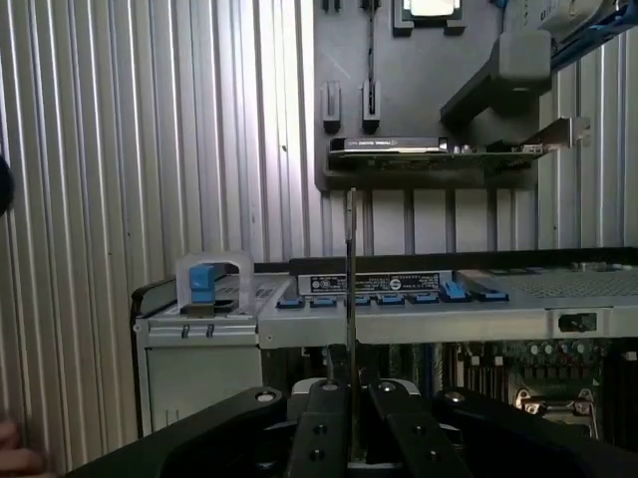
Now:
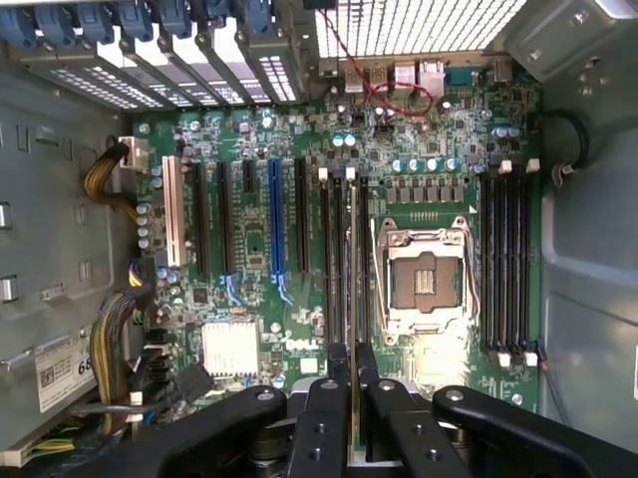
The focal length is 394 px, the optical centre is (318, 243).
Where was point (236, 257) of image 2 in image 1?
hidden
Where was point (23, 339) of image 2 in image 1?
out of view
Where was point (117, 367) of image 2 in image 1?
out of view
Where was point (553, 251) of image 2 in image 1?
out of view
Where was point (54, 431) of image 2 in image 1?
out of view
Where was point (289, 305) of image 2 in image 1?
hidden
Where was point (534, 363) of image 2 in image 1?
out of view
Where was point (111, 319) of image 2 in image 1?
out of view
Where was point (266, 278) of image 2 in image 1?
hidden
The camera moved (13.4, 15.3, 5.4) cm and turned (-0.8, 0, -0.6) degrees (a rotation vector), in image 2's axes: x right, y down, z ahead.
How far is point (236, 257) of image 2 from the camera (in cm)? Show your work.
Same point in image 1: hidden, so can't triangulate
Depth by eye ≈ 32.0 cm
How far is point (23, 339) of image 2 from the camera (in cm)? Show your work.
Same point in image 1: out of view, so can't triangulate
Depth by eye ≈ 21.2 cm
